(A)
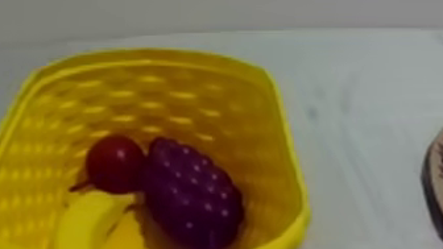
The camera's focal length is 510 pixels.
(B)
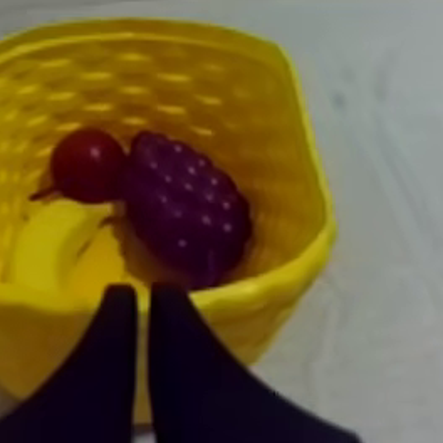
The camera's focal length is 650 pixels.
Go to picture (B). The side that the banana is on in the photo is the left.
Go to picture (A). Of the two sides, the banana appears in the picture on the left.
